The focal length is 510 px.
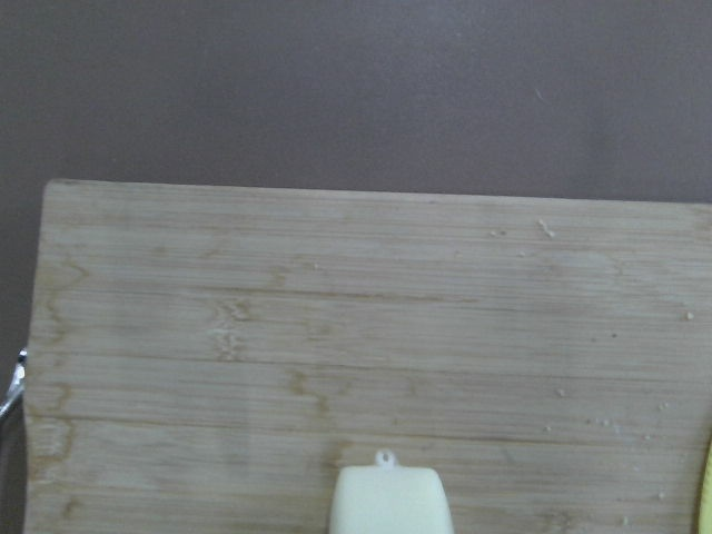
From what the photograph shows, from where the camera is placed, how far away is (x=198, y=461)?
18.2cm

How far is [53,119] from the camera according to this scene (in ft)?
0.689

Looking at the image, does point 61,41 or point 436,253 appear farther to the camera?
point 61,41

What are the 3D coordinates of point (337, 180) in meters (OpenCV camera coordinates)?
(-0.008, -0.034, 0.204)

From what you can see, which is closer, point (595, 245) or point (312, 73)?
point (595, 245)

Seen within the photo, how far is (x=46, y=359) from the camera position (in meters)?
0.186

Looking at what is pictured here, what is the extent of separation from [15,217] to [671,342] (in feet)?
0.831

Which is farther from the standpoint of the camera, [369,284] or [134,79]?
[134,79]

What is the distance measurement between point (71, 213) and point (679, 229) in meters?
0.224

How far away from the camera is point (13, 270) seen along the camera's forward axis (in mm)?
202

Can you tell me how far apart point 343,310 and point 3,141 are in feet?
0.513

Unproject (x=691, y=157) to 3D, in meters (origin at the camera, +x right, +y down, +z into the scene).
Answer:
(0.132, -0.043, 0.202)

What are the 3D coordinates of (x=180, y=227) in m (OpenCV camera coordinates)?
(-0.066, -0.014, 0.191)

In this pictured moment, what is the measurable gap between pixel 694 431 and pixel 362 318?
0.122 metres

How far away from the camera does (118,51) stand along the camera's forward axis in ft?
0.699

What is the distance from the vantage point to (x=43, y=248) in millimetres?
191

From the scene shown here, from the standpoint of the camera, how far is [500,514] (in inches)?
7.00

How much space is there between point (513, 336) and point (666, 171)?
9.2 cm

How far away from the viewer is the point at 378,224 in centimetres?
18.9

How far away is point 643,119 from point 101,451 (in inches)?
9.47

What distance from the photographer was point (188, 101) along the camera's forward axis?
21.0 cm
